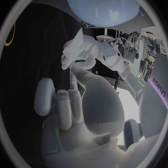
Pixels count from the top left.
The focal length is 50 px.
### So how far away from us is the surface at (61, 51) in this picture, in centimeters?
60.7 cm

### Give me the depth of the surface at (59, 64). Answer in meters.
0.647 m

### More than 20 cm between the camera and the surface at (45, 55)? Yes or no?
yes

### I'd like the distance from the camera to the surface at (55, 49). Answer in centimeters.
51.9 cm

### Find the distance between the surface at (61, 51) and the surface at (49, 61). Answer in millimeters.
215 mm

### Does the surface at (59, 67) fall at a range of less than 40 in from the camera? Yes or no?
yes

